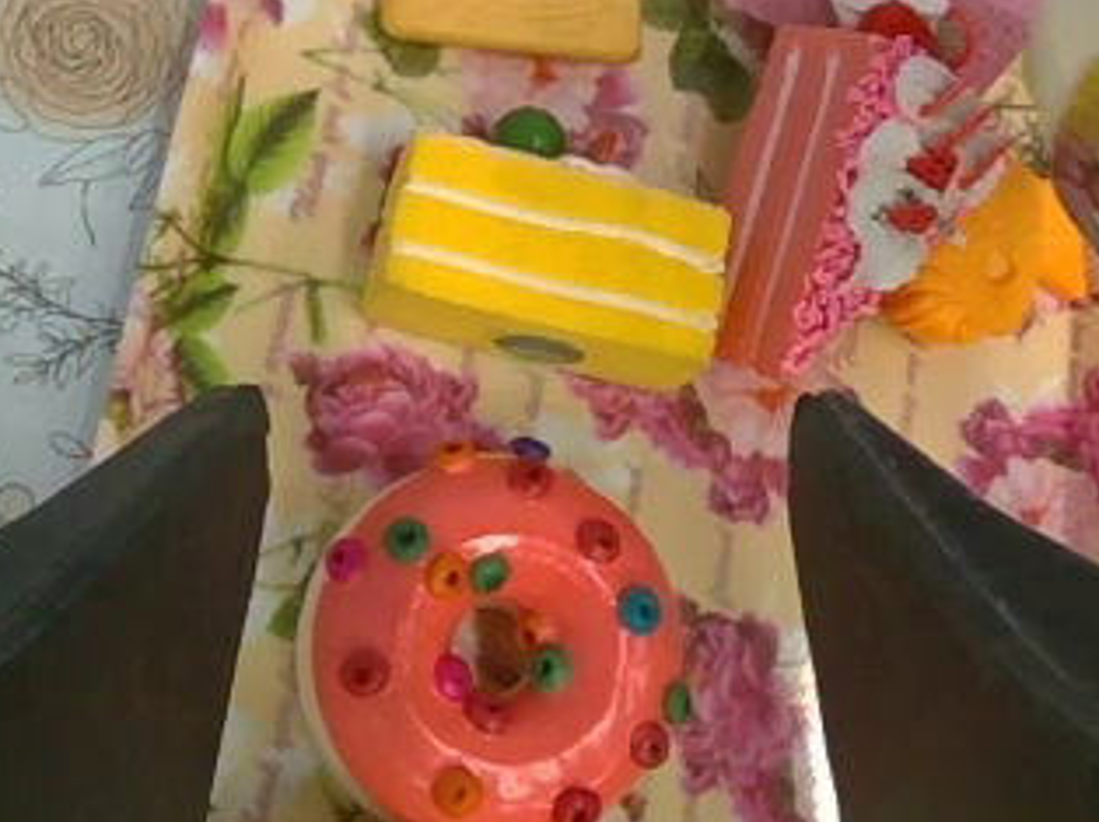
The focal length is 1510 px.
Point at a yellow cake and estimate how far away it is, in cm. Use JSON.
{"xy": [551, 267], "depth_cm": 27.9}
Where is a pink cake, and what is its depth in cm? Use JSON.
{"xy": [869, 155], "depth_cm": 28.7}
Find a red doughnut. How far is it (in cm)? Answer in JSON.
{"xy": [498, 767], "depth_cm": 24.8}
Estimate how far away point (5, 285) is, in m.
0.282
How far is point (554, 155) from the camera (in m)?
0.298
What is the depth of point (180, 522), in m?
0.115
